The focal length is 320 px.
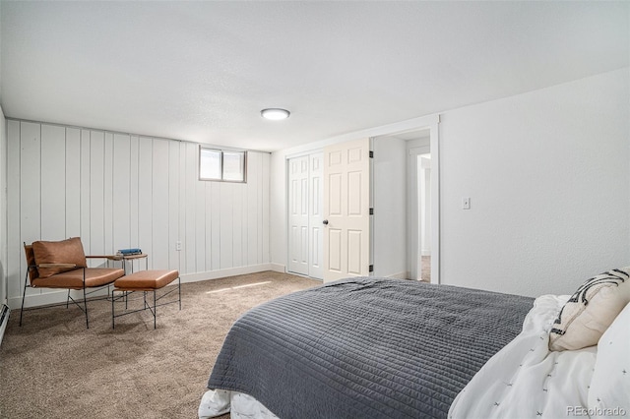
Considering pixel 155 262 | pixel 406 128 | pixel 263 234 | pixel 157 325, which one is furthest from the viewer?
pixel 263 234

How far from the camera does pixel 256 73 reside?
2.53m

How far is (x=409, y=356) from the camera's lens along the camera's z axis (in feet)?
3.77

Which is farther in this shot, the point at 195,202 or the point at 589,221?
the point at 195,202

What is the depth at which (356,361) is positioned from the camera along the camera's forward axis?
3.78ft

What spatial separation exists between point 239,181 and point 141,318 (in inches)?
114

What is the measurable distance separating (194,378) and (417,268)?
3759 millimetres

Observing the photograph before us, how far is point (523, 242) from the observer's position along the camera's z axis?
3.00 m

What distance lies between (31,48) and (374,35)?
2.26 metres

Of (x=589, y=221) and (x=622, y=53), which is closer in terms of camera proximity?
(x=622, y=53)

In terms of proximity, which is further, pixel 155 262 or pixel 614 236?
pixel 155 262

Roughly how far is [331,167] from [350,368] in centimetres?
387

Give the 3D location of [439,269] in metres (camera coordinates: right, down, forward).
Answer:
(1.39, 0.67, 3.57)

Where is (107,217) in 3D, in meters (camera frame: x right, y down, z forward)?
(-2.80, 0.11, 4.30)

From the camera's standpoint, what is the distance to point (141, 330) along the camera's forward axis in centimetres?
299

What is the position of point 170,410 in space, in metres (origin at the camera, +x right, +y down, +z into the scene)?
(-0.82, 1.15, 1.82)

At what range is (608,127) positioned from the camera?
2.55 meters

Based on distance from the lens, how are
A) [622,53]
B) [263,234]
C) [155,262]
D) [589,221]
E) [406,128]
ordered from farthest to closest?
1. [263,234]
2. [155,262]
3. [406,128]
4. [589,221]
5. [622,53]

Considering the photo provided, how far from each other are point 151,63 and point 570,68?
10.5 ft

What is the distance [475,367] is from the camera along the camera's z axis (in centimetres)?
106

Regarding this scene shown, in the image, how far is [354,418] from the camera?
104cm

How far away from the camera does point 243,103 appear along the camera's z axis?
128 inches

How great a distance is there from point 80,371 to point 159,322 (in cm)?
98
